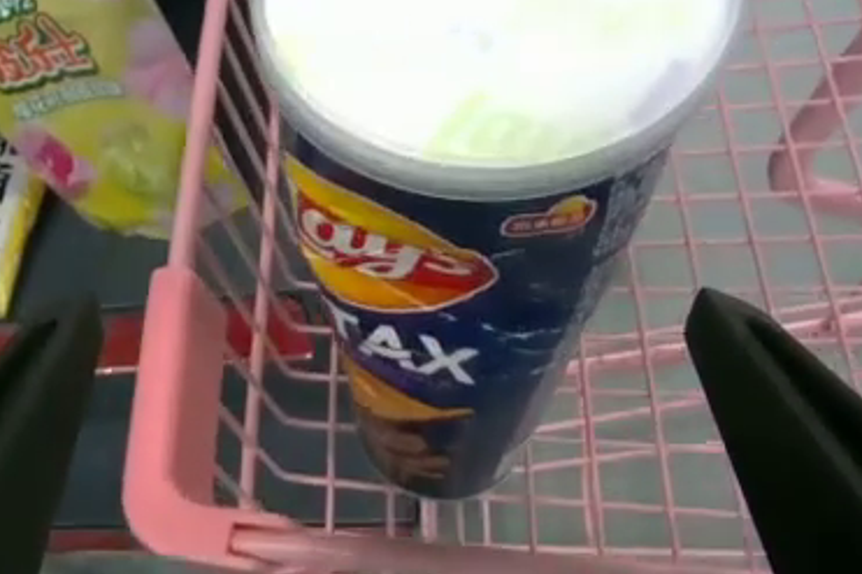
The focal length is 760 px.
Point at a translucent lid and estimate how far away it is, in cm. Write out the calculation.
Position in the image: (491, 52)
Endpoints: (263, 61), (721, 61)
Size in pixels = 721 - 263 = 458 px
Real size ~ 5.9 cm
Distance from the camera = focal length * real size / size in pixels = 760 * 5.9 / 458 = 9.8 cm
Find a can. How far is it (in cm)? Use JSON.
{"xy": [486, 117], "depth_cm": 9.5}
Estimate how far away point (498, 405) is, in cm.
18.2
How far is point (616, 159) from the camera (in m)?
0.093
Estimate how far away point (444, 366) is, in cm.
15.9
